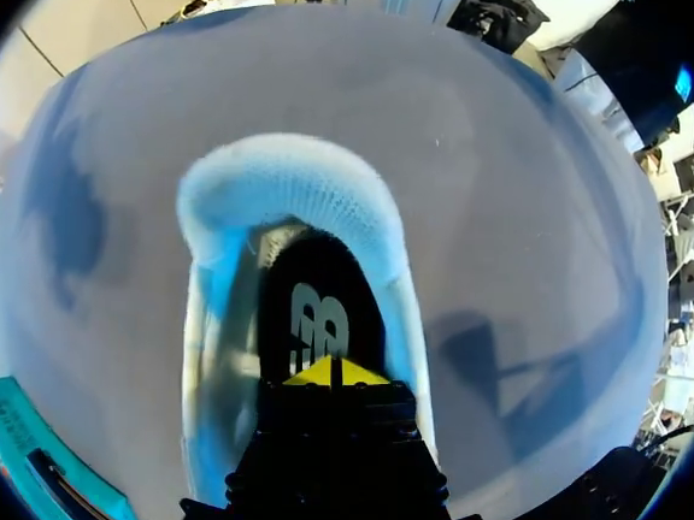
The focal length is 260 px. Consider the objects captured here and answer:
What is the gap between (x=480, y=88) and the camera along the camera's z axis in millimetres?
194

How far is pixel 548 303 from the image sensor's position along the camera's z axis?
166 millimetres

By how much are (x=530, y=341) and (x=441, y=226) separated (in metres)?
0.123

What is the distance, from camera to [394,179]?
168 mm

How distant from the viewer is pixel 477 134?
182 mm

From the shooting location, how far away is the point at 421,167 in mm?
171

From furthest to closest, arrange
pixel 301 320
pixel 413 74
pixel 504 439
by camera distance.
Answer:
pixel 413 74 → pixel 504 439 → pixel 301 320

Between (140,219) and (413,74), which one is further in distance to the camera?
(413,74)

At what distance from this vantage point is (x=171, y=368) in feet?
0.447

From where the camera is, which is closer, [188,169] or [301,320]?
[301,320]

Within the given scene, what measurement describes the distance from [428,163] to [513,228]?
3.41 inches

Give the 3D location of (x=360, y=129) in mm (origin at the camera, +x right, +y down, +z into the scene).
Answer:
(11, -97, 172)

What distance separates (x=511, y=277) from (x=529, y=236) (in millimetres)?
43

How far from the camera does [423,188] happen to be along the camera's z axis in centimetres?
16.9

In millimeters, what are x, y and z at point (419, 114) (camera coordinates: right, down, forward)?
(61, -119, 179)

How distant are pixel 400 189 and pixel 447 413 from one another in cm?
16.2

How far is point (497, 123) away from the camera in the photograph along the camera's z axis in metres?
0.187
